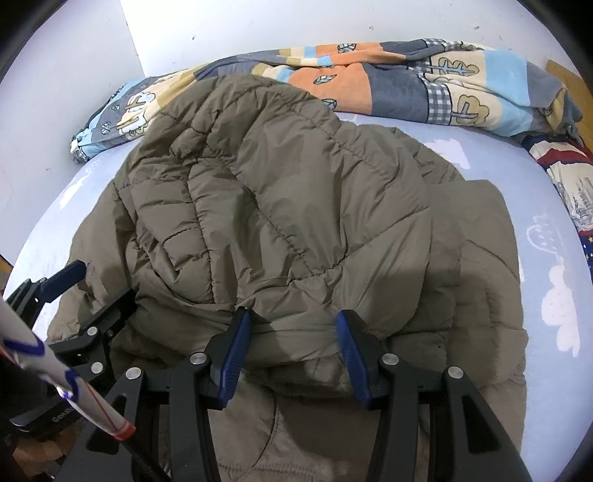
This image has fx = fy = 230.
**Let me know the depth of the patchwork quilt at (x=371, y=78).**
Its depth is about 13 in.

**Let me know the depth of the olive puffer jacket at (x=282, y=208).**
Its depth is about 5 in.

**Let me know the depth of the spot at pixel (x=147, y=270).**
Its depth is about 5 in.

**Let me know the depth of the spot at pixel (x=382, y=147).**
Its depth is about 5 in.

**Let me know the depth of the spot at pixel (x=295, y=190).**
Its depth is about 5 in.

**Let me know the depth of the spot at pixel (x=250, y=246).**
Its depth is about 5 in.

